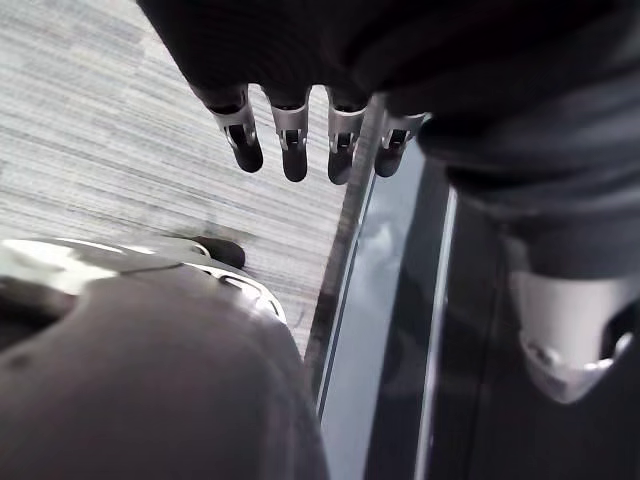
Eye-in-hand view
If you measured from the camera, would the spot at (387, 364) or the spot at (581, 355) be closer? Use a full sentence.
Answer: The nearer to the camera, of the spot at (387, 364) and the spot at (581, 355), is the spot at (581, 355).
Distance from camera: which is greater, the spot at (88, 44) or the spot at (133, 458)? Use a full sentence.
Answer: Measured from the camera, the farther of the spot at (88, 44) and the spot at (133, 458) is the spot at (88, 44).
What is the depth value of the spot at (222, 218)? Round it. Use a full sentence.
Answer: The spot at (222, 218) lies at roughly 0.59 meters from the camera.
Find the distance between the spot at (21, 397) and the camera. Round it. Use a full sentence.
Answer: The spot at (21, 397) sits 0.07 meters from the camera.
Would you say the spot at (355, 214) sits under 1.2 meters away from the camera? Reply YES or NO.
Answer: YES.
Find the real distance, not the image one, between the spot at (222, 218) and the spot at (387, 364). Round it. Use a full sentence.
Answer: In the real scene, the spot at (222, 218) and the spot at (387, 364) are separated by 0.41 meters, point to point.
